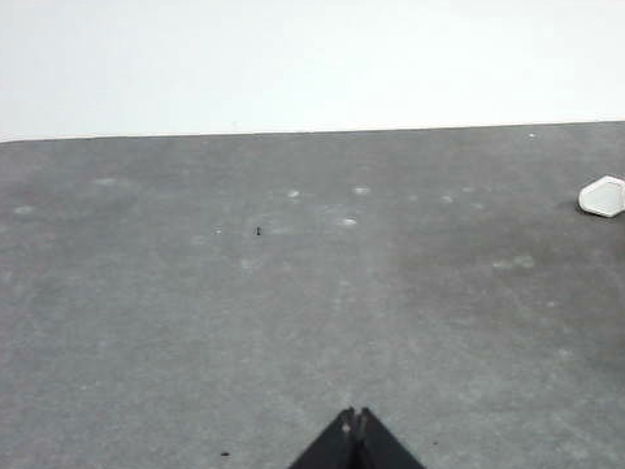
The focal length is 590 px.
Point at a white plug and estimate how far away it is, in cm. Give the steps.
Location: (606, 194)
Edges: (599, 216), (609, 175)
Size in the image = √((609 − 599)² + (216 − 175)²) = 42 px
Actual size ≈ 3.5 cm
Depth = focal length × actual size / size in the image = 590 × 3.5 / 42 = 49.2 cm
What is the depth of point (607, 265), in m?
0.433
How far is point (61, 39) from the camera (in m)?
0.643
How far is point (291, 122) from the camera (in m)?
0.714
